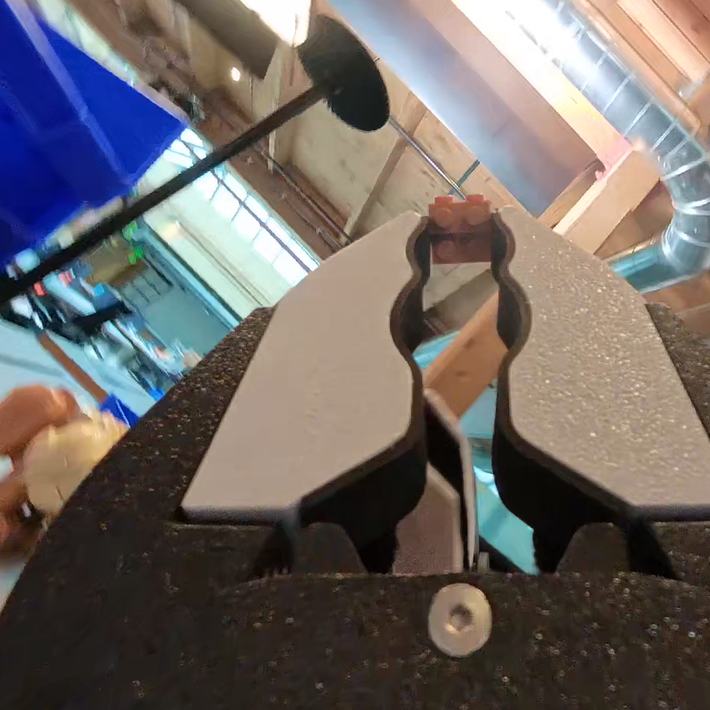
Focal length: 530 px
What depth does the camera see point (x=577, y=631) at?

It's roughly 5.1 centimetres from the lens.

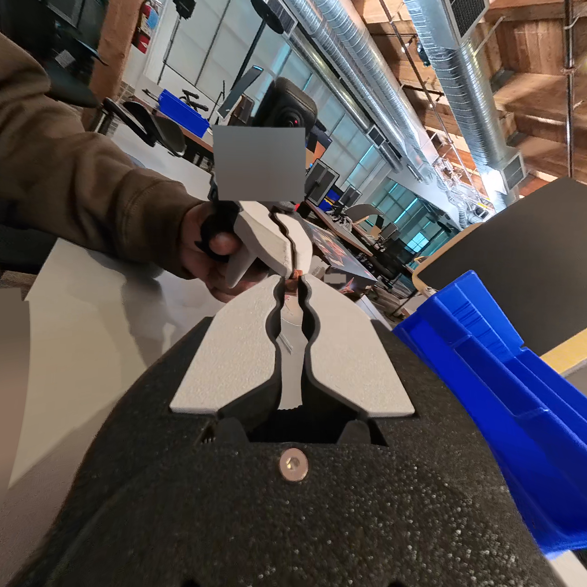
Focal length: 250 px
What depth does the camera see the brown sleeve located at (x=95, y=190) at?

It's roughly 25.1 centimetres from the lens.

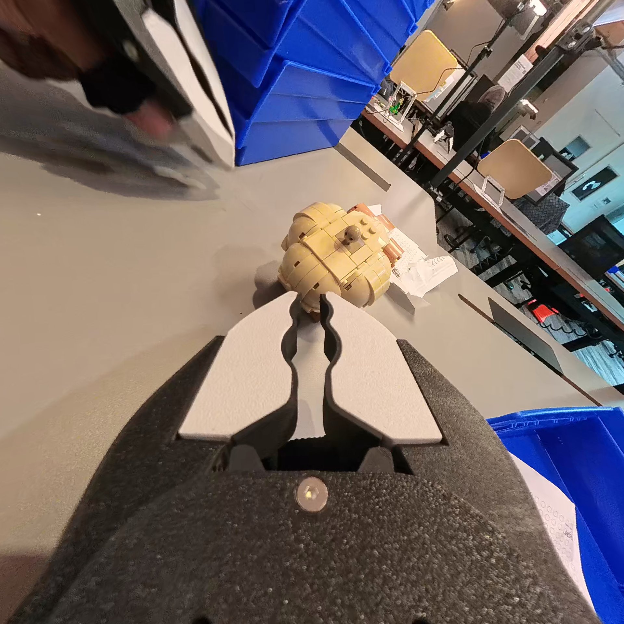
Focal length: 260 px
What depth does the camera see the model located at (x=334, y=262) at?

It's roughly 15.7 centimetres from the lens.

